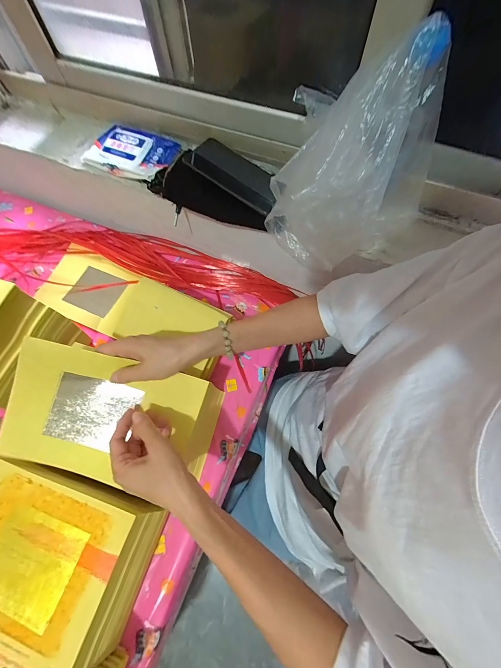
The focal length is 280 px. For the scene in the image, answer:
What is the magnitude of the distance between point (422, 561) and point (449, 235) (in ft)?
1.410

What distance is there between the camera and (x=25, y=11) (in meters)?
0.429

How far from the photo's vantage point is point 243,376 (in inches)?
19.29

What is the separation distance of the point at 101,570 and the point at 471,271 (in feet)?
1.553

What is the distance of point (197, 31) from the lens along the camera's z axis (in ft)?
2.099

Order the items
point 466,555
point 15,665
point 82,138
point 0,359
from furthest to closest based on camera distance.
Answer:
1. point 82,138
2. point 0,359
3. point 15,665
4. point 466,555

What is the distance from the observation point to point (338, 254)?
1.188ft

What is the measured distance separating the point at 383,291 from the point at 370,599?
0.318 m

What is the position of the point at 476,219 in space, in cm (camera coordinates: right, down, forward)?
(32.7, -16.6, 40.3)

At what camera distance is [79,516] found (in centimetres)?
32.8

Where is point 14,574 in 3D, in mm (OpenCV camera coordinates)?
(-260, 265, 306)

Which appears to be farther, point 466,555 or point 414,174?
point 414,174

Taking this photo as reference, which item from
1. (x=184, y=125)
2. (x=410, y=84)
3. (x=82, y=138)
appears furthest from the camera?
(x=82, y=138)

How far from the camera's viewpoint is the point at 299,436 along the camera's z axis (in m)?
0.519

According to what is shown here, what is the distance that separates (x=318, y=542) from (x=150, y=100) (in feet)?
2.593

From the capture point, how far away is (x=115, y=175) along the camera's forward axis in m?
0.497

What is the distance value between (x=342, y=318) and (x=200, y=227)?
31.4 centimetres

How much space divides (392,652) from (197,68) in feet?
3.682

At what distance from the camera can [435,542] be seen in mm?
183

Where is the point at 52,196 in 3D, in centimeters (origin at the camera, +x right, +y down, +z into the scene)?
(-45.7, -31.8, 64.2)

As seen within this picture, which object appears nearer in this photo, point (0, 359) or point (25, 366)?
point (25, 366)

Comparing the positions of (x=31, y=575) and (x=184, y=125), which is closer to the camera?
(x=31, y=575)

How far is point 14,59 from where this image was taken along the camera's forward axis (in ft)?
1.854
